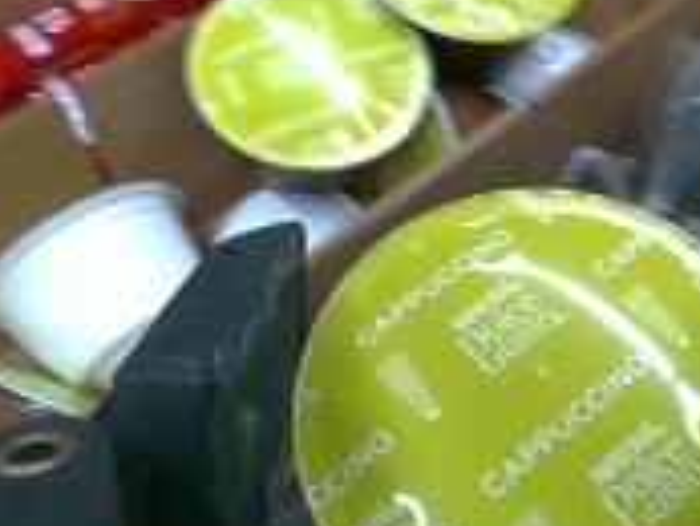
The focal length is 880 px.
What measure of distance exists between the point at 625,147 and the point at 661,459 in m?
0.16

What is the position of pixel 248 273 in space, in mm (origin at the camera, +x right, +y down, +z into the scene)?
(-9, 1, 86)

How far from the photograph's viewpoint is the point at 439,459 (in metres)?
0.08

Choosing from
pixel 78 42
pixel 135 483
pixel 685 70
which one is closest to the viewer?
pixel 135 483

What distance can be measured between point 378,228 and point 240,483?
0.320ft

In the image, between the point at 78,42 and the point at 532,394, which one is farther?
the point at 78,42

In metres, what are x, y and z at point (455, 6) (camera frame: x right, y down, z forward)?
(0.025, -0.060, 0.201)

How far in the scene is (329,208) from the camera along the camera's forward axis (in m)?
0.21

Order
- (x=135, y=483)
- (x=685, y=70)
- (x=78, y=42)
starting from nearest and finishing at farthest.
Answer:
(x=135, y=483)
(x=685, y=70)
(x=78, y=42)

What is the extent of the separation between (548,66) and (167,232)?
10.6cm

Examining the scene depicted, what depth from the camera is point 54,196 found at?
20.9 cm

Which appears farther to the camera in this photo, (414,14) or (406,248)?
(414,14)

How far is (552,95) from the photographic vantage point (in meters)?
0.18

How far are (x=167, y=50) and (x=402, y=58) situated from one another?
53mm

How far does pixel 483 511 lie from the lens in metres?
0.08

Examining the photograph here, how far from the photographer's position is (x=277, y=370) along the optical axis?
8.5 centimetres

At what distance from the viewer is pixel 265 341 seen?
8.1 cm

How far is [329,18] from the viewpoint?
7.96 inches

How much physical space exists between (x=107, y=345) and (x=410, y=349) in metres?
0.12

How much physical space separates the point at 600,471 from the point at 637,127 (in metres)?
0.16

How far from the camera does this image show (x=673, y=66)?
0.20 metres

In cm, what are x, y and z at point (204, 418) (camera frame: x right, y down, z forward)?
(-1.1, 1.2, 6.9)
